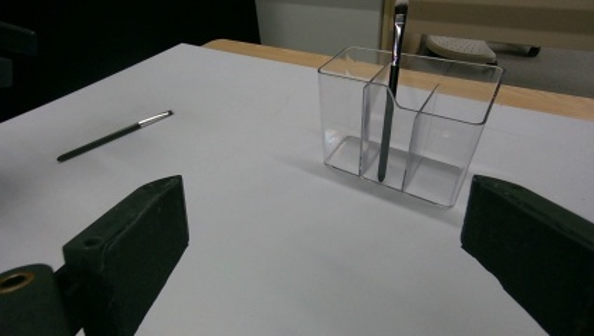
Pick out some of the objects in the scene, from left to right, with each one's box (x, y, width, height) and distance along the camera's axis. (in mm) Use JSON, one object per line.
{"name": "clear plastic organizer", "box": [318, 48, 185, 159], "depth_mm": 267}
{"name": "black makeup brush", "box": [378, 0, 30, 182], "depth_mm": 250}

